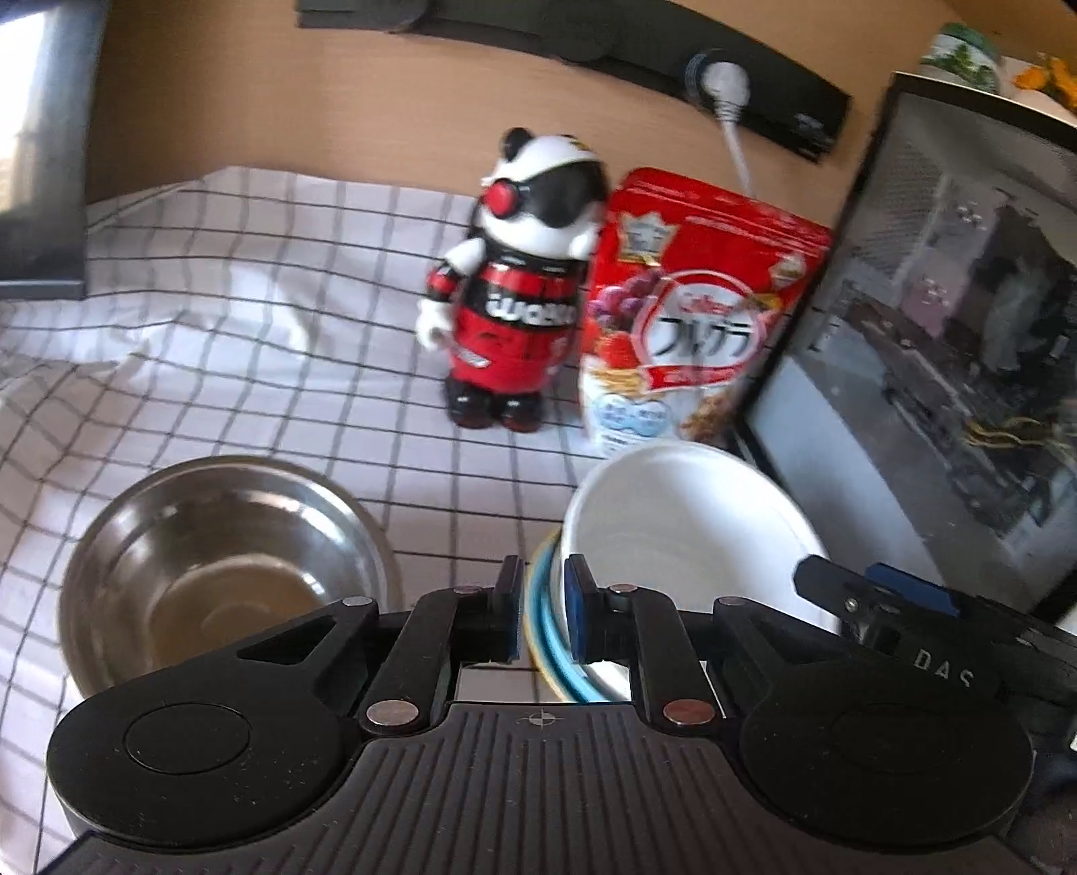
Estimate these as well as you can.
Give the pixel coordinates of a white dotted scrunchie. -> This image doesn't seem to have a white dotted scrunchie in it.
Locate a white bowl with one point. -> (686, 537)
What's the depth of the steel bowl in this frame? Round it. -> From where the picture was taken, the steel bowl is about 24 centimetres away.
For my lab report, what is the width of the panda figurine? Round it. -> The physical width of the panda figurine comes out to 11 centimetres.
